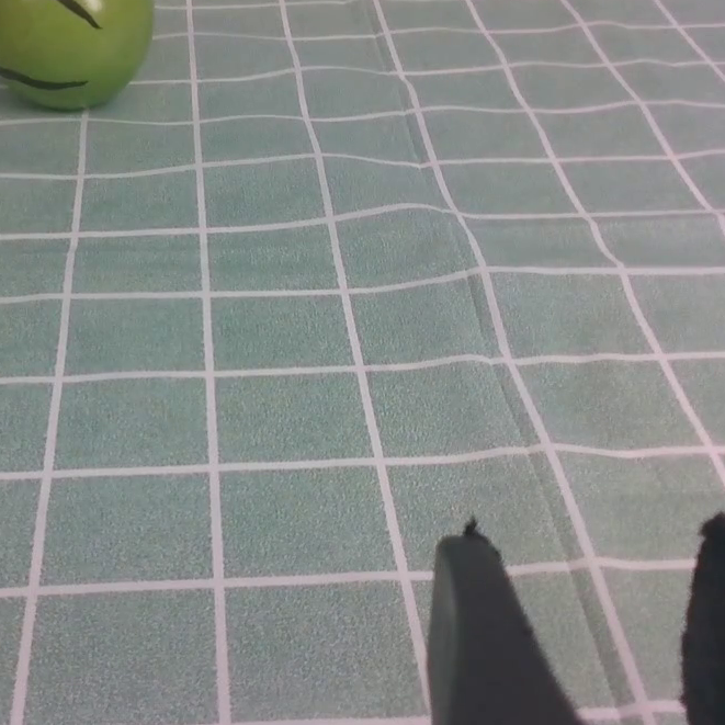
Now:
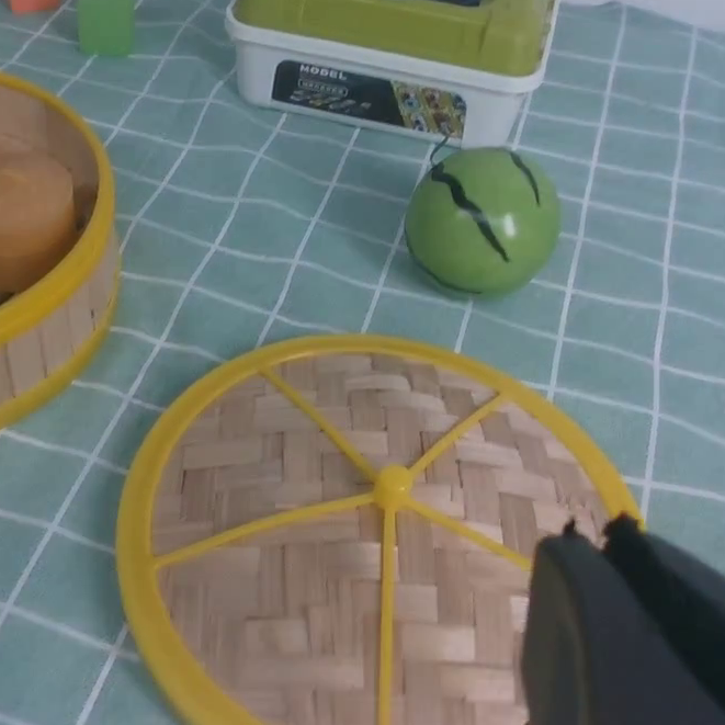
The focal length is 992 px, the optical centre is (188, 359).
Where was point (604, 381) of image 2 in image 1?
[256, 145]
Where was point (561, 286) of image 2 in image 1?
[184, 80]
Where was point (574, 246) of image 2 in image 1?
[186, 42]
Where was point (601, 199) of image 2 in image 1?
[204, 3]
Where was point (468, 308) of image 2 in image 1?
[84, 118]
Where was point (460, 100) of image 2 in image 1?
out of view
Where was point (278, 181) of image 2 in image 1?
out of view
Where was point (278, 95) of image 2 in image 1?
out of view
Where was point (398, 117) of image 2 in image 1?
out of view
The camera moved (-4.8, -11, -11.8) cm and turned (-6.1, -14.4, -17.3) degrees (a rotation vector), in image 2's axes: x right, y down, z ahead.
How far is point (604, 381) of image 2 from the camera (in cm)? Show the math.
Match in image 1: (256, 145)
Lens distortion: small
Without the rotation = (256, 145) rotated by (6.1, 14.4, 17.3) degrees = (603, 89)
Shift in y = 89 - 381 = -292 px
Pixels from centre = 89 - 359 = -270 px
Depth = (focal length · move down - pixels from centre · move ahead) / shift = (992 · (-11) - (-270) · (-11.8)) / (-292) = (-10912 - 3186) / (-292) = -14098 / (-292) = 48.3 cm
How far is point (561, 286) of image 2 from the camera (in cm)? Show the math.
Match in image 1: (184, 80)
Lens distortion: small
Without the rotation = (184, 80) rotated by (6.1, 14.4, 17.3) degrees = (548, 0)
Shift in y = 0 - 286 = -286 px
Pixels from centre = 0 - 359 = -359 px
Depth = (focal length · move down - pixels from centre · move ahead) / shift = (992 · (-11) - (-359) · (-11.8)) / (-286) = (-10912 - 4236.2) / (-286) = -15148.2 / (-286) = 53.0 cm
